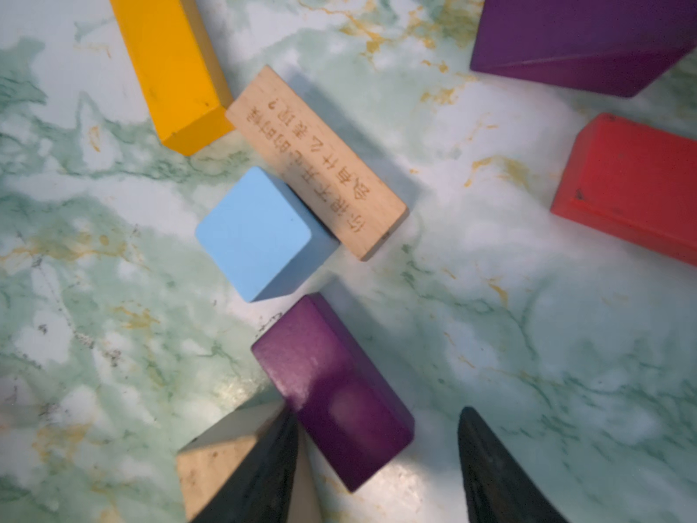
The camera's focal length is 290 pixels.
In the gripper's forward direction, the gap from the tips to the purple cube at (x=354, y=417) measures 0.2 in.
In the gripper's forward direction, the gap from the tips to the red block at (x=658, y=189) measures 1.2 in.
In its own frame, the gripper should go toward the red block at (x=658, y=189) by 3.5 in to the right and 2.5 in up.
The side-to-side move that centers the gripper on the purple cube at (x=354, y=417) is 0.2 in to the left.
